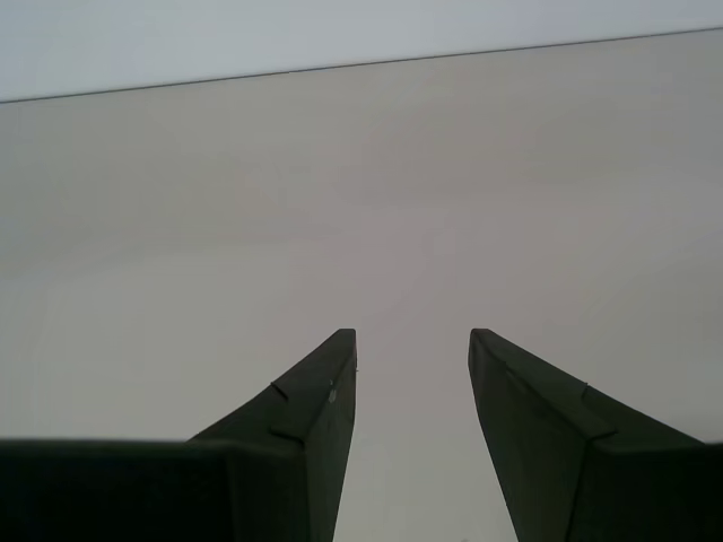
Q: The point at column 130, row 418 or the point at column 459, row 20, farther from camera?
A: the point at column 459, row 20
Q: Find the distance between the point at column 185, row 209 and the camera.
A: approximately 35 cm
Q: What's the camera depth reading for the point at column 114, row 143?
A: approximately 36 cm
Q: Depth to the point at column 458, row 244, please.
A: approximately 35 cm
